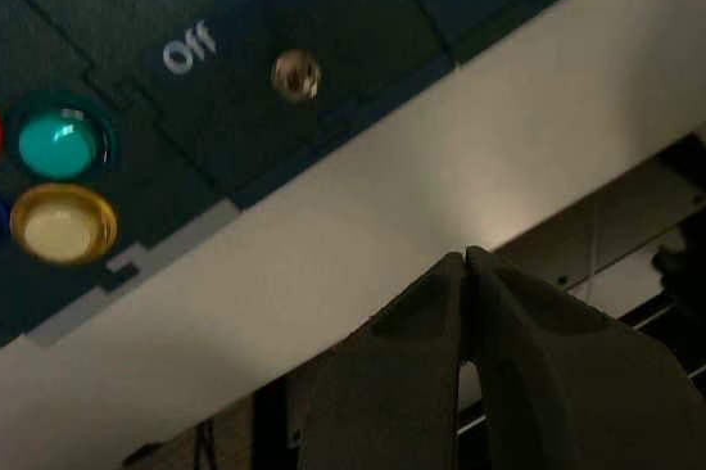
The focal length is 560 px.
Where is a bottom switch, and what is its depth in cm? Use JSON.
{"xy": [295, 76], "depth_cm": 19.3}
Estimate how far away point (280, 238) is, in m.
0.32
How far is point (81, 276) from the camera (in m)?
0.21
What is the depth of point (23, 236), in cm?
19.0
